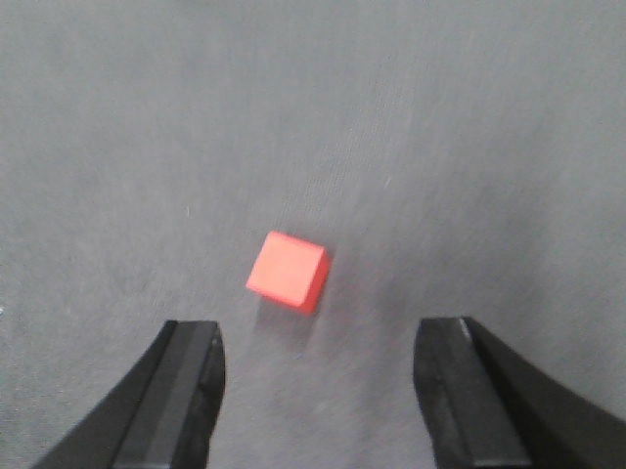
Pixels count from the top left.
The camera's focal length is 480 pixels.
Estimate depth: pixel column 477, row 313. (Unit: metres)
0.290 m
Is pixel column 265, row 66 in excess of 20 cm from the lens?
yes
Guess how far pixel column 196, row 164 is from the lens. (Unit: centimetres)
35.6 cm
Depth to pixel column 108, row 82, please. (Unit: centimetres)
39.8 cm
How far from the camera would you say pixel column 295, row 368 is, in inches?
11.4 in
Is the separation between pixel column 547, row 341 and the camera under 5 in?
no
